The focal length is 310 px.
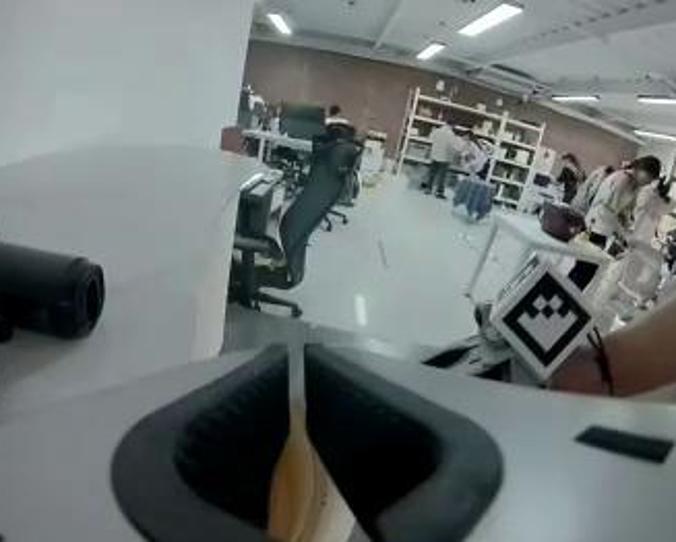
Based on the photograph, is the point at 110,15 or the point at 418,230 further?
the point at 418,230

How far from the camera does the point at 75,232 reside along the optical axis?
0.345m

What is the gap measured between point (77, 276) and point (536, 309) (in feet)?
1.177

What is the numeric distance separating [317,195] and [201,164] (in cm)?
83.0

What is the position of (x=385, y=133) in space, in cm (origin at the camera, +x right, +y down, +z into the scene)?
(75.1, -199.5, 431.1)

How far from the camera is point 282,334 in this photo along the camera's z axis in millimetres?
1449

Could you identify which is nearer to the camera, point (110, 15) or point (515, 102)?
point (110, 15)

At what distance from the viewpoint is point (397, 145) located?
440.6 centimetres

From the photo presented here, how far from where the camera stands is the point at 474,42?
3591mm

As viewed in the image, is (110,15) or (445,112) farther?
(445,112)

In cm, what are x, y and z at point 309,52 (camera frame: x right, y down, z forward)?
(-32.8, -301.2, 362.9)

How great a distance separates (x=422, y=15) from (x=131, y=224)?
4.409m

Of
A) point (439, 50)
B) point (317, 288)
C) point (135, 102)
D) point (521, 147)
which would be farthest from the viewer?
point (521, 147)

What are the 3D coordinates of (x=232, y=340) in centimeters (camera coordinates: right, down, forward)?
(-43.9, 30.8, 130.4)

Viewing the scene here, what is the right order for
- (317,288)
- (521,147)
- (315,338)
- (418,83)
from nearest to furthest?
1. (315,338)
2. (317,288)
3. (418,83)
4. (521,147)

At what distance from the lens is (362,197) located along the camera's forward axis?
14.444 feet

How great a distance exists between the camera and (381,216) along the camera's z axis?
12.660ft

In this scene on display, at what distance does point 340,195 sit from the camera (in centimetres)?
141.3

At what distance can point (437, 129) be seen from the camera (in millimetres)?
4411

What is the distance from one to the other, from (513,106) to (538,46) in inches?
49.27

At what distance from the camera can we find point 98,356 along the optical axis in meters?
0.220

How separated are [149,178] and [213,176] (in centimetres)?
16.8

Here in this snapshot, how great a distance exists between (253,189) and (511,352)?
5.530 ft
